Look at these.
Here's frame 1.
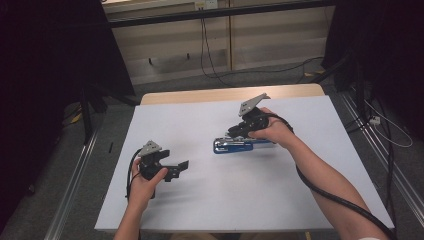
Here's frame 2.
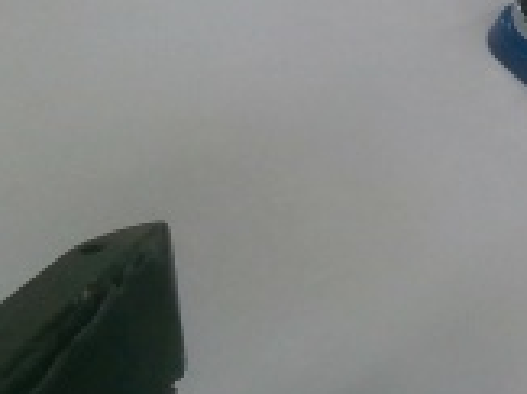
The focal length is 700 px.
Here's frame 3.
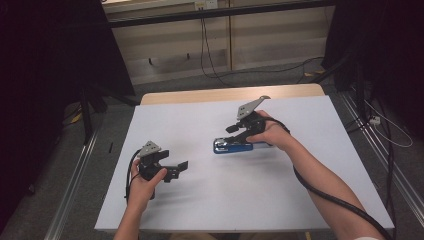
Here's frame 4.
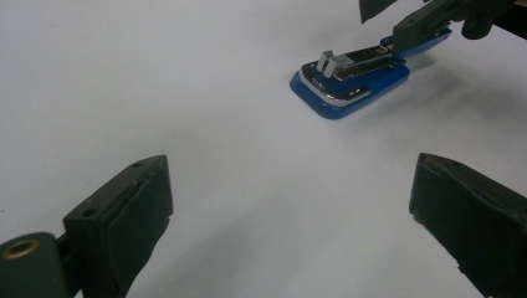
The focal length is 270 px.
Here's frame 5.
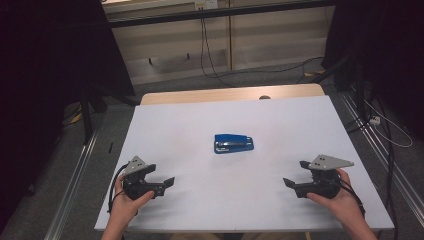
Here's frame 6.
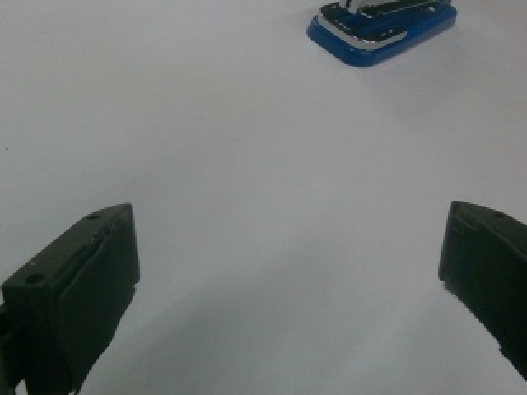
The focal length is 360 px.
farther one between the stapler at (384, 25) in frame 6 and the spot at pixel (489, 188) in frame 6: the stapler at (384, 25) in frame 6
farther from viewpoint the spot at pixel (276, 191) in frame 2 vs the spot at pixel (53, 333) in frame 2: the spot at pixel (276, 191) in frame 2
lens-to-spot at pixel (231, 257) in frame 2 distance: 17.1 cm
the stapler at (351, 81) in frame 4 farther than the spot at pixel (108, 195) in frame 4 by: 16.6 cm
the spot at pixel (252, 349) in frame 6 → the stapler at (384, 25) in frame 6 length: 23.0 cm
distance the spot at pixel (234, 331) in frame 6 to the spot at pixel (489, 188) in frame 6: 15.4 cm
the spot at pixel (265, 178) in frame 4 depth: 17.2 cm
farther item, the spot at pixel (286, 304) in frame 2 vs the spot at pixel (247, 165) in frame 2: the spot at pixel (247, 165) in frame 2
